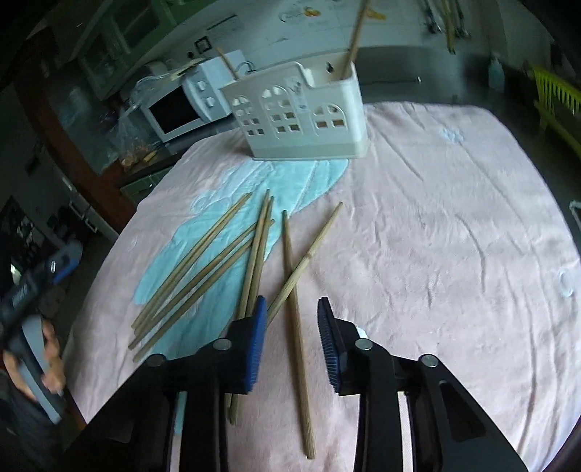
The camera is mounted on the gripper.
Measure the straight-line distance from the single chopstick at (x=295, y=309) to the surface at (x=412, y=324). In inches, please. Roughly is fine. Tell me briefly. Straight-line distance, the single chopstick at (x=295, y=309) to the surface at (x=412, y=324): 4 inches.
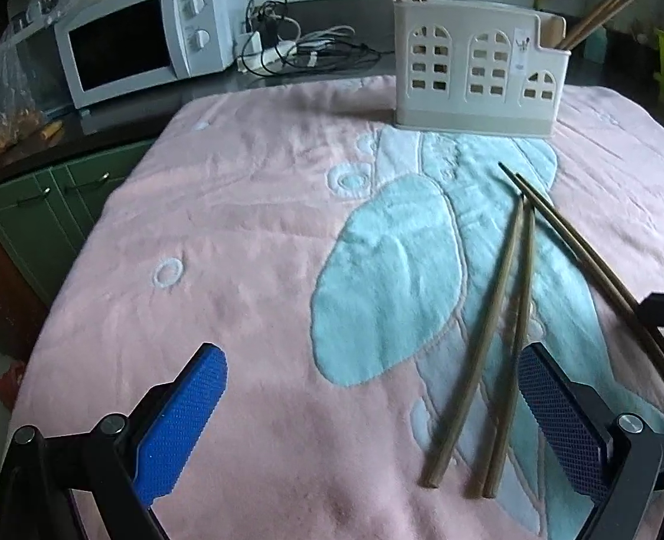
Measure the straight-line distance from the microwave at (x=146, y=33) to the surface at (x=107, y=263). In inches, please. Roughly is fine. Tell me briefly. Straight-line distance, the microwave at (x=146, y=33) to the surface at (x=107, y=263): 24 inches.
